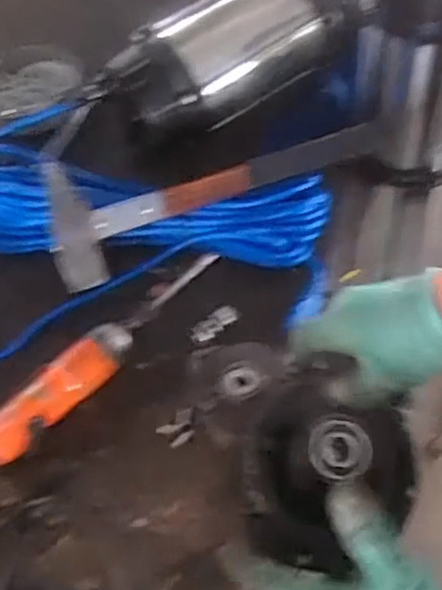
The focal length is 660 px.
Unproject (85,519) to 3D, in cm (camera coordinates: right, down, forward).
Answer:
(-10.7, 17.8, 56.8)

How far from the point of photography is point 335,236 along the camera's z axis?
2.301 feet

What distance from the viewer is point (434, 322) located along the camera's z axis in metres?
0.452

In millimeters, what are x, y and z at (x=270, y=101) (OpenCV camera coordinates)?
(60, -234, 776)

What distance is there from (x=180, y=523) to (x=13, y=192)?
13.84 inches

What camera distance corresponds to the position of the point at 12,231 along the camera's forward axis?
2.246 ft

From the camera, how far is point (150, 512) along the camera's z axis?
565 mm

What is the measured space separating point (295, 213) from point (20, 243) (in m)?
0.285

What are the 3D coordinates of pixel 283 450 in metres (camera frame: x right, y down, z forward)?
(0.048, 0.116, 0.516)

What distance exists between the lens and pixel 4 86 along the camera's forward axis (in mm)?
823

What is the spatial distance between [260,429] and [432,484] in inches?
39.51

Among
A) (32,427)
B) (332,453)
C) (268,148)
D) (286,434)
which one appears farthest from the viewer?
(268,148)

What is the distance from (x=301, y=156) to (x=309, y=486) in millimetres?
316

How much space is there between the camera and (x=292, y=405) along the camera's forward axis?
1.694 feet

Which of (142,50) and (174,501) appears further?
(142,50)

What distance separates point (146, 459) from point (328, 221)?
288 mm

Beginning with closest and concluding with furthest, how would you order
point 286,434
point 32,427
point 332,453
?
point 332,453
point 286,434
point 32,427

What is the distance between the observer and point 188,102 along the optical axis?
673 millimetres

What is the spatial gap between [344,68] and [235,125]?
5.94 inches

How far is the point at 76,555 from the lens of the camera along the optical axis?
0.549 metres

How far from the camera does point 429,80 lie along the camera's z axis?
59.8 centimetres

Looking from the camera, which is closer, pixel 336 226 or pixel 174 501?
pixel 174 501

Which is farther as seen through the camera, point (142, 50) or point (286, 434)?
point (142, 50)
